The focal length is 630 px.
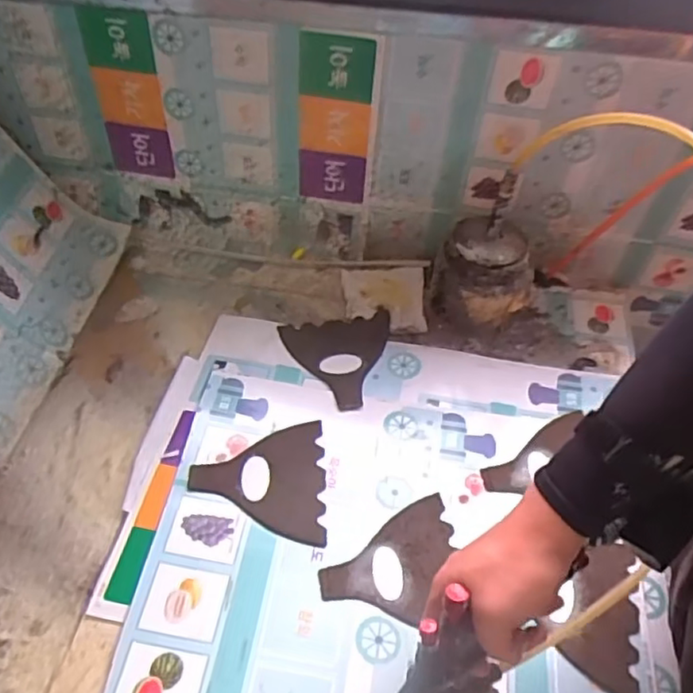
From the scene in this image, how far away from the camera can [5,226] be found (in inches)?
27.94

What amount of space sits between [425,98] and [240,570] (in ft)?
1.708

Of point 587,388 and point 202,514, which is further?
point 587,388

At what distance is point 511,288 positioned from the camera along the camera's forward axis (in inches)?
28.38

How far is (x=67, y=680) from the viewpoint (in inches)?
20.12

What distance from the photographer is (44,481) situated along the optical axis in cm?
63.1

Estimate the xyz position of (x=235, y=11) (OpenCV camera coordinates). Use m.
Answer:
(-0.112, -0.337, 0.638)

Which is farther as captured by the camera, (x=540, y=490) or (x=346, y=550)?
(x=346, y=550)

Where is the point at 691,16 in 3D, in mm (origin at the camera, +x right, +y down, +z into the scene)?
(313, -299, 578)

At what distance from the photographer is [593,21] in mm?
592

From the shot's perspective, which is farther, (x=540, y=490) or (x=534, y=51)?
(x=534, y=51)

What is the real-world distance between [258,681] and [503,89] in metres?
0.617

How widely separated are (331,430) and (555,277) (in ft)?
1.220

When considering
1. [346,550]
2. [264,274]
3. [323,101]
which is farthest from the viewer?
[264,274]

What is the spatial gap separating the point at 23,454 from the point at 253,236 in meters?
0.384

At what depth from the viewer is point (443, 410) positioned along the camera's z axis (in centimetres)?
71.1

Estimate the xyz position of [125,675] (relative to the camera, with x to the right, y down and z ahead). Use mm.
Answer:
(-181, 270, 513)

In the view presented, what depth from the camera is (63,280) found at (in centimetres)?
76.1

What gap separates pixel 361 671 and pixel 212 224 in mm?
564

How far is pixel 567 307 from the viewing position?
0.813 metres

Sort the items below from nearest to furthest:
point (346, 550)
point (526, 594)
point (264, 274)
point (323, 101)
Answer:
point (526, 594) → point (346, 550) → point (323, 101) → point (264, 274)

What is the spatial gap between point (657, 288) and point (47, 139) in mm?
803

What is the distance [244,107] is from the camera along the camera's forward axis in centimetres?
71.8
